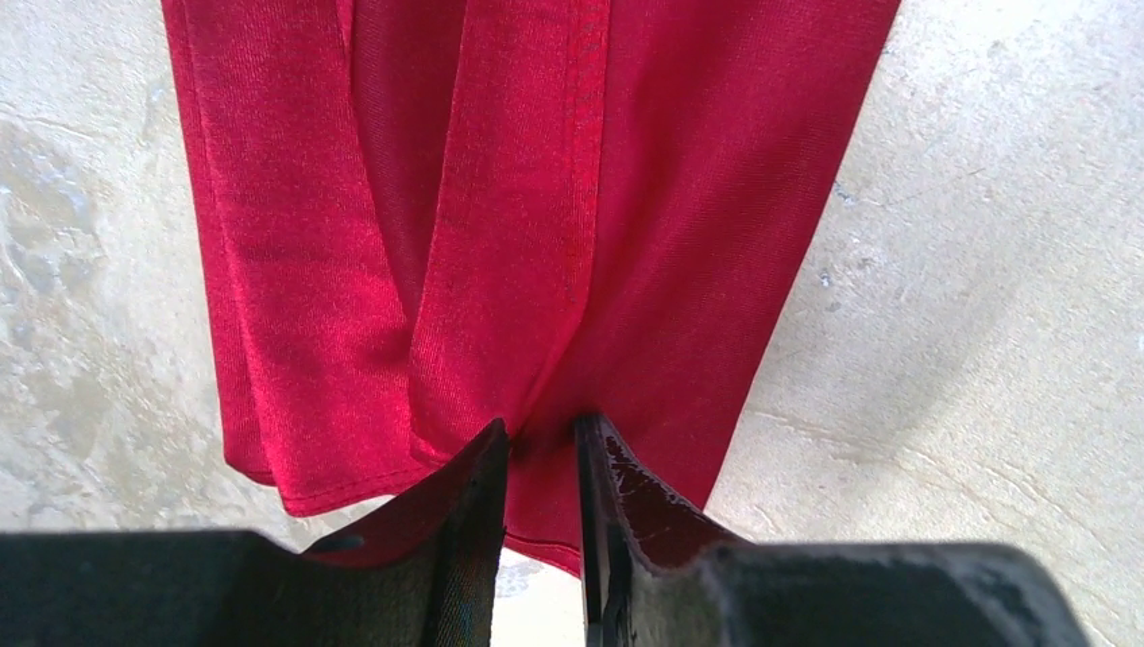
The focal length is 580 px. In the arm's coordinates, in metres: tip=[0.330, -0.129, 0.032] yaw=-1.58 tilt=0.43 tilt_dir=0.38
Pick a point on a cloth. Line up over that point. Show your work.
Cloth: at (510, 181)
Spot straight below the gripper: (555, 414)
Offset right in the picture ≈ -0.011 m
Offset up in the picture ≈ 0.060 m
Picture right, in the arm's axes = (cos(yaw), sin(yaw)) = (cos(-1.58), sin(-1.58)) = (-0.009, -1.000)
Picture up, in the arm's axes = (-sin(yaw), cos(yaw)) = (1.000, -0.009)
Move = offset right · picture right + offset up · picture up = -0.011 · (-0.009, -1.000) + 0.060 · (1.000, -0.009) = (0.060, 0.010) m
Target = tip + move = (0.330, -0.129) + (0.060, 0.010) = (0.390, -0.119) m
Distance to move = √(0.060² + 0.010²) = 0.061 m
Already lined up (within 0.02 m)? 0.061 ≥ 0.02, so no
